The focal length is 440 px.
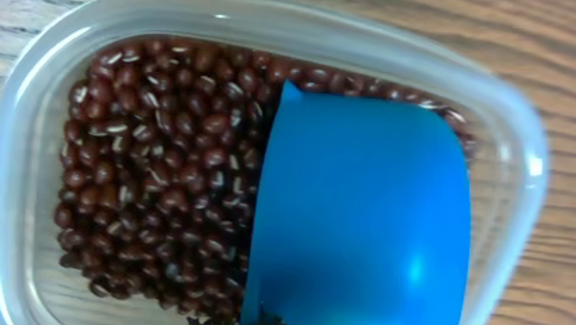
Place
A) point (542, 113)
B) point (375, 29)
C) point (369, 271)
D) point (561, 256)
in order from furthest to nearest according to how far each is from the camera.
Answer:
point (561, 256) → point (542, 113) → point (375, 29) → point (369, 271)

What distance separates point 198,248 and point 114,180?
0.03 meters

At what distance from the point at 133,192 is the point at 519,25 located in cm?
18.5

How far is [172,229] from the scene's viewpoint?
0.442 ft

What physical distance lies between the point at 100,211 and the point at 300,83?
2.88 inches

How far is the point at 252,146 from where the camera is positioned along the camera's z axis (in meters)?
0.13

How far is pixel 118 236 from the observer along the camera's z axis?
13.3 centimetres

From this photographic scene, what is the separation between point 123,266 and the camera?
0.458 feet

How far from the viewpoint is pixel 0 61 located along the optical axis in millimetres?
150

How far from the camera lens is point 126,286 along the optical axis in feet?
0.47

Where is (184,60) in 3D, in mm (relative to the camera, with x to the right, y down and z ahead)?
(-30, -29, 125)

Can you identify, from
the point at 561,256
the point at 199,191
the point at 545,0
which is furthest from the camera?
the point at 561,256

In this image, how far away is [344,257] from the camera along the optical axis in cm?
11.1

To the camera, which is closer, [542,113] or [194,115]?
[194,115]

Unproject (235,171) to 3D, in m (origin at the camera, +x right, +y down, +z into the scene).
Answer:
(-0.016, 0.003, 0.133)

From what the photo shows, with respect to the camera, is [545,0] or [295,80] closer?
[295,80]

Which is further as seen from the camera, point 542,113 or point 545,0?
point 542,113

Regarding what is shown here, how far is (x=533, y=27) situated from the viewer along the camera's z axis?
21.1 cm

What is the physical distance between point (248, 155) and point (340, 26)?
7.7 cm

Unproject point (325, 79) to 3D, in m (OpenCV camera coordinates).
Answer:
(0.011, -0.025, 0.137)

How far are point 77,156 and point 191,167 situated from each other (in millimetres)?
33

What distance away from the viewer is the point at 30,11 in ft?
0.49
